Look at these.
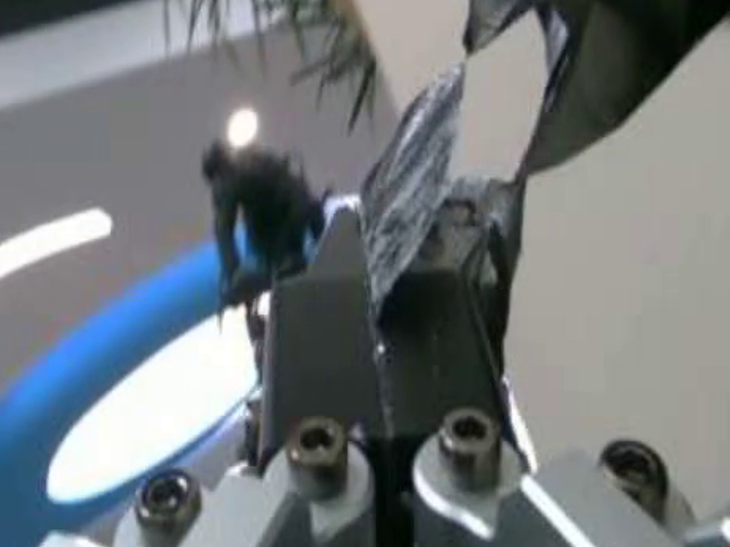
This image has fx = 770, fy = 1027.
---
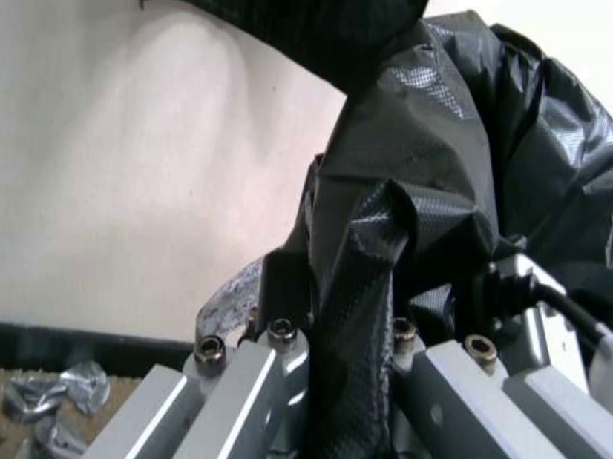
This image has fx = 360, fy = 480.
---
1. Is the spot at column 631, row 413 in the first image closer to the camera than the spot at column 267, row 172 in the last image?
no
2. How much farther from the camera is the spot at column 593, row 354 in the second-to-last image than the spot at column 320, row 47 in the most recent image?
0.245m
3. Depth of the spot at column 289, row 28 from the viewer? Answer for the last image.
about 0.335m
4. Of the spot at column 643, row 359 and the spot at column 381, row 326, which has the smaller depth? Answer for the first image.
the spot at column 381, row 326
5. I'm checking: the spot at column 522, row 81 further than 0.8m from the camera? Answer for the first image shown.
no
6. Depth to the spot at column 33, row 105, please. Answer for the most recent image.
about 0.320m
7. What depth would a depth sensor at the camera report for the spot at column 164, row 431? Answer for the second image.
about 0.075m
